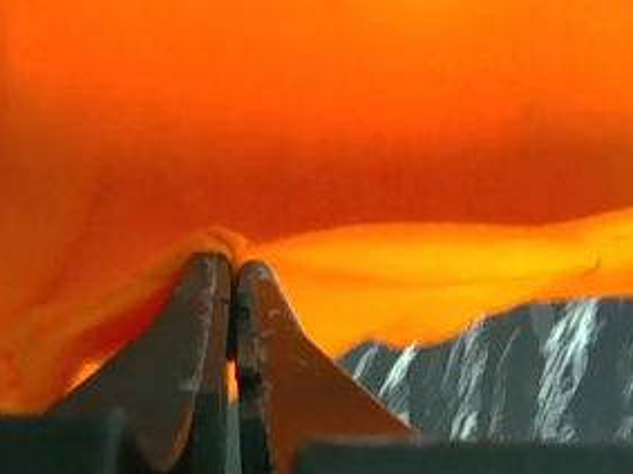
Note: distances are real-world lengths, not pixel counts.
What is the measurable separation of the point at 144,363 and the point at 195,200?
270mm

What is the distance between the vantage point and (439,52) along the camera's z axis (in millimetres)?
473

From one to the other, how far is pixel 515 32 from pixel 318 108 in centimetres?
17.2

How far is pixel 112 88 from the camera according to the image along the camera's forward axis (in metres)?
0.33

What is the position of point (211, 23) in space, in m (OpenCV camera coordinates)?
(-0.045, -0.092, 0.367)

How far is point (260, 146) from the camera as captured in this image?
0.39 meters

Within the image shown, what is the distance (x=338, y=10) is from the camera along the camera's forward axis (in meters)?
0.42

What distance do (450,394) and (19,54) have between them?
32.9cm

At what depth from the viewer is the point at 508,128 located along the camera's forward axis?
50.9 centimetres

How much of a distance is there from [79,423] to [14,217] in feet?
0.96

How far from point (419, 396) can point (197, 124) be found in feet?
0.74

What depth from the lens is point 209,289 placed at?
0.12 meters

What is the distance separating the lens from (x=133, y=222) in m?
0.34

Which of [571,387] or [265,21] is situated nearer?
[265,21]

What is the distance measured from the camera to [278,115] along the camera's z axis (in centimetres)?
39.5

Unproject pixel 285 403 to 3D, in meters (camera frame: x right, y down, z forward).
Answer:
(-0.003, 0.016, 0.086)

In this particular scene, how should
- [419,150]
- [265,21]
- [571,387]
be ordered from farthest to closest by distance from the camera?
[571,387] > [419,150] > [265,21]

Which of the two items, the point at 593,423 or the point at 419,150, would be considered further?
the point at 593,423

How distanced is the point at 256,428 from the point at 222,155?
29.9 cm

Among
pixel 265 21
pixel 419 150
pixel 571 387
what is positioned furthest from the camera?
pixel 571 387

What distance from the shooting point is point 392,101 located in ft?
1.46

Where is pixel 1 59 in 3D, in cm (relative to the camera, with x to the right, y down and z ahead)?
(-11.4, -6.4, 30.4)

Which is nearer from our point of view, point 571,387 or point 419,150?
point 419,150
